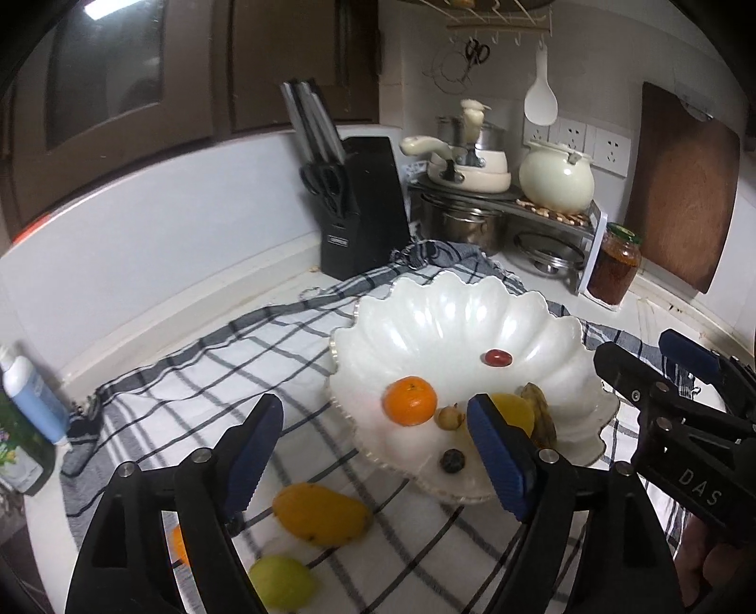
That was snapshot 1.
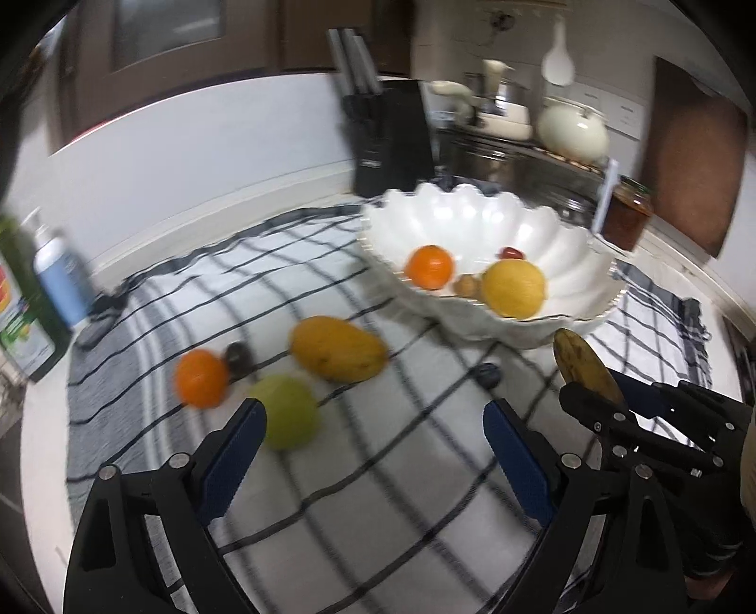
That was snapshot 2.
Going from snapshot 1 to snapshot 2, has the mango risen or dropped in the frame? Risen
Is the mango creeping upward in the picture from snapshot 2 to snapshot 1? No
